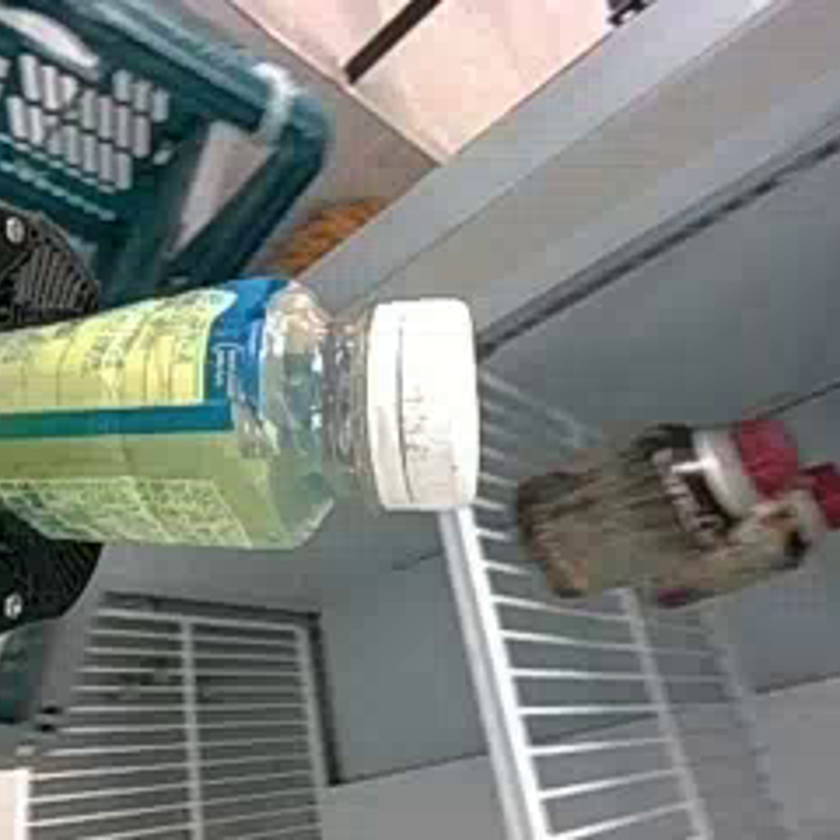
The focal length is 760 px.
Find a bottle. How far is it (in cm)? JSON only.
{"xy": [180, 421], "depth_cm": 13.5}
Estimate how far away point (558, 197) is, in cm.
34.1
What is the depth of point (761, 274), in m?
0.415
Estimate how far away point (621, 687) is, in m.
0.647
